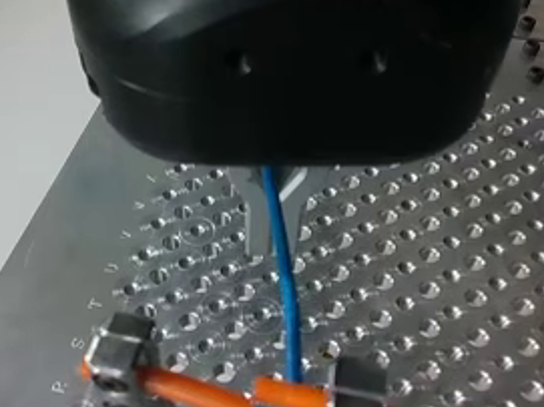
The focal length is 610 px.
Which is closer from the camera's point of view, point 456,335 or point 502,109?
point 456,335

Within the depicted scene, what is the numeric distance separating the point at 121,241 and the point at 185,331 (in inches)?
2.35

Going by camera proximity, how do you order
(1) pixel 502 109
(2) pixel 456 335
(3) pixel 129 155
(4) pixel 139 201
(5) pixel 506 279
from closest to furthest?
(2) pixel 456 335
(5) pixel 506 279
(4) pixel 139 201
(3) pixel 129 155
(1) pixel 502 109

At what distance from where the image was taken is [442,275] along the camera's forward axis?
0.945ft

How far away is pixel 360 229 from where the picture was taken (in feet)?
1.01

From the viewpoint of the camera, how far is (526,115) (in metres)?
0.37

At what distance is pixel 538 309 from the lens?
0.910 feet

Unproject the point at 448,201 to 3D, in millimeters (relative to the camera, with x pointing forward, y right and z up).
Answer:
(319, 89, 1)

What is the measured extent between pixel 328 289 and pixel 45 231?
13.9cm

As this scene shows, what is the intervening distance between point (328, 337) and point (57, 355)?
0.11 m

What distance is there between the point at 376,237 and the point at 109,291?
0.13 meters

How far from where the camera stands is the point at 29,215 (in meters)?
0.30

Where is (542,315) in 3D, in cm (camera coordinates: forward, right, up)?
(27.6, 11.7, -4.9)

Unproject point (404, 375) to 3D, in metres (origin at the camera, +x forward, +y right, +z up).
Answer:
(0.252, 0.053, -0.070)

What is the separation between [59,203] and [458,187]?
20.6 centimetres

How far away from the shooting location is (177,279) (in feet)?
0.91

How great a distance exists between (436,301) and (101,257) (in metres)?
0.15

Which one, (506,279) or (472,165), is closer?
(506,279)

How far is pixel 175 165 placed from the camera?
0.33 meters

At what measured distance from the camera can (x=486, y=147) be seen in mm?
347

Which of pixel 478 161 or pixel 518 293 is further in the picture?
pixel 478 161

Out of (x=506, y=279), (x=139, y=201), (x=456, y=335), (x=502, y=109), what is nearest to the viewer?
(x=456, y=335)

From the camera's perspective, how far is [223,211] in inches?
12.05
